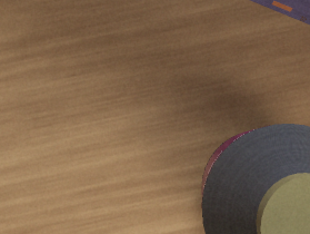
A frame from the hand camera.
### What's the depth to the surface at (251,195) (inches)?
roughly 7.3 in

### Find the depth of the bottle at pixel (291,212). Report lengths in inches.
roughly 6.4 in

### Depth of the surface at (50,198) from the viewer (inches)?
roughly 12.6 in

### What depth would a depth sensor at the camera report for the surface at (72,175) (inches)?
roughly 12.6 in

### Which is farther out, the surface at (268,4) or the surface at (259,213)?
the surface at (268,4)

